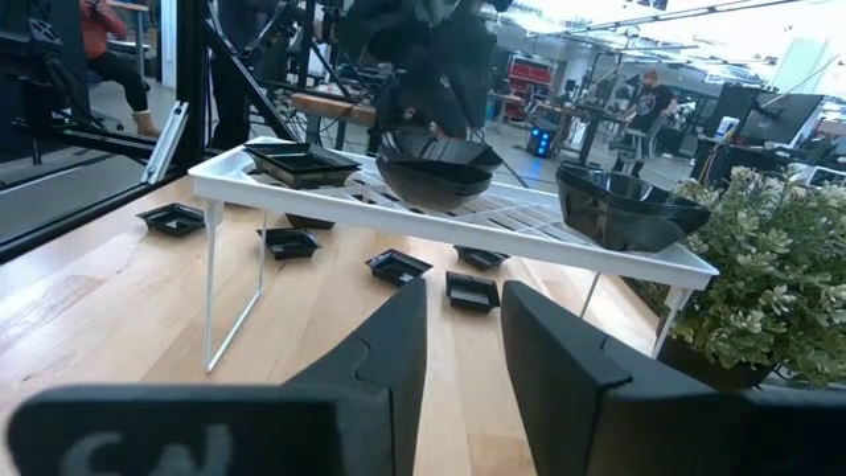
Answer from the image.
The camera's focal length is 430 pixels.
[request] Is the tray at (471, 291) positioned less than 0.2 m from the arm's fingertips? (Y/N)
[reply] N
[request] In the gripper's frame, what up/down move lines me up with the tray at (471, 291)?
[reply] The up/down move of the end effector in its own frame that lines it up with the tray at (471, 291) is 0.17 m down.
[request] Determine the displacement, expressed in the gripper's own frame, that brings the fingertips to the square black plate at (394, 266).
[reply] In the end effector's own frame, reaching the square black plate at (394, 266) takes a move of 0.05 m to the left, 0.15 m down and 0.38 m forward.
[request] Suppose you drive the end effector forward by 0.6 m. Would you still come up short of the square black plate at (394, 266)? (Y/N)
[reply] N
